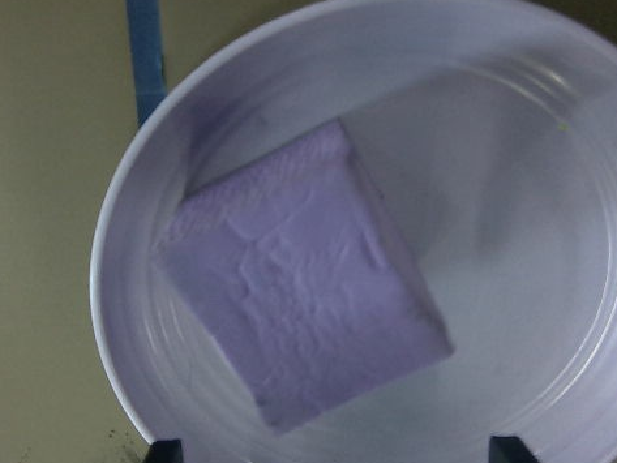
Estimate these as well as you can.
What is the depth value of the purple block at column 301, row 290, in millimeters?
152
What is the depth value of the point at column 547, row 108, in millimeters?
191
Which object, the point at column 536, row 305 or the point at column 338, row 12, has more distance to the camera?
point at column 536, row 305
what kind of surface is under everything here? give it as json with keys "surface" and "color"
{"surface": "flat tabletop or board", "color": "tan"}
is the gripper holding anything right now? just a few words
nothing, it looks empty
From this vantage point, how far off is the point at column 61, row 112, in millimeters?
197
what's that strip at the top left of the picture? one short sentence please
it's a strip of blue tape.
